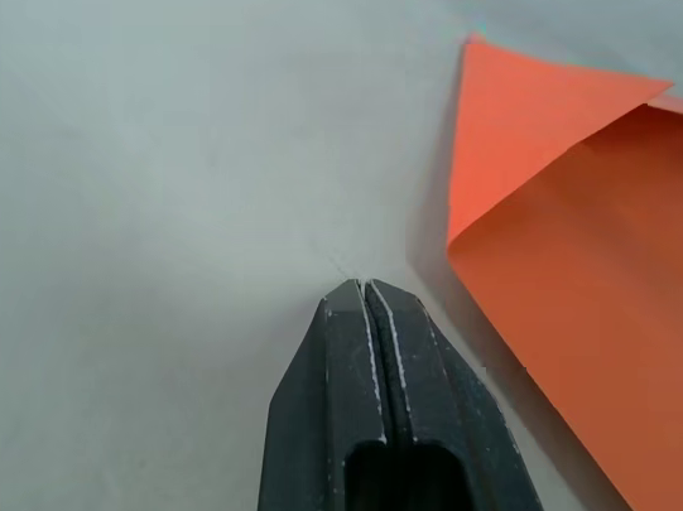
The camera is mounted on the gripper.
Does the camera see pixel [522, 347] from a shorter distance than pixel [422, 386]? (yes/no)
no
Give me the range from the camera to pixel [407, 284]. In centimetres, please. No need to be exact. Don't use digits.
eleven centimetres
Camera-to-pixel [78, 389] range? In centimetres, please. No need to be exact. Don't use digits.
nine centimetres
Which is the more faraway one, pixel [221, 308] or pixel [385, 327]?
pixel [221, 308]
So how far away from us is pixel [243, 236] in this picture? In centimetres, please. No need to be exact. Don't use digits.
eleven centimetres
